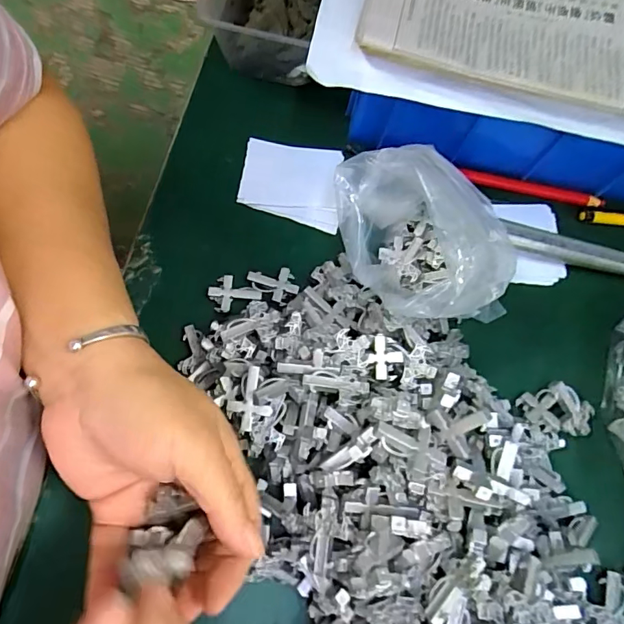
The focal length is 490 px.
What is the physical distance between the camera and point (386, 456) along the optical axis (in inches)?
9.58

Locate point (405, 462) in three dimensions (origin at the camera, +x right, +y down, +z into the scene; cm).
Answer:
(4.2, 7.1, 24.7)

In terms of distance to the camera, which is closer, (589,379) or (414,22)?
(414,22)

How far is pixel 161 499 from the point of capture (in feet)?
0.758

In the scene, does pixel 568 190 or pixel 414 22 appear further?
pixel 568 190

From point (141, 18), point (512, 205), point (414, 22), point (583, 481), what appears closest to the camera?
point (414, 22)

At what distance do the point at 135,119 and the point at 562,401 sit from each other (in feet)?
4.207

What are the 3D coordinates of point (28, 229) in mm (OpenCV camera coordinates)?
(-145, -42, 229)

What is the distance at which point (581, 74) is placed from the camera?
28.1 centimetres

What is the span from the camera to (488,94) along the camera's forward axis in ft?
0.921

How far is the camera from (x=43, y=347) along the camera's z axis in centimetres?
20.8

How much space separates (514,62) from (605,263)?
155 millimetres

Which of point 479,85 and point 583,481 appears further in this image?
point 583,481

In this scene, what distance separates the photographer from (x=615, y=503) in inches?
12.46

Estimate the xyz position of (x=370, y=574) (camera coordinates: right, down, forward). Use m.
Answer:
(0.024, 0.116, 0.233)

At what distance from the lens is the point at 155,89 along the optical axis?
1.253 metres

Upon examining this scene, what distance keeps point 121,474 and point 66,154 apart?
0.169 meters

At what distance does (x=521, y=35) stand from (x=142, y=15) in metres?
1.509

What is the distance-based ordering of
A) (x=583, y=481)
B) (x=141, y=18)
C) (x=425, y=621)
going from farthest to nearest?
(x=141, y=18), (x=583, y=481), (x=425, y=621)

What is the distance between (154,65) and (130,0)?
339 mm

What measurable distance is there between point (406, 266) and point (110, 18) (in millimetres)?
1503

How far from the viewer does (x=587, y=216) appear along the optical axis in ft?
1.223

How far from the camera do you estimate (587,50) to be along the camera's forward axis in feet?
0.947
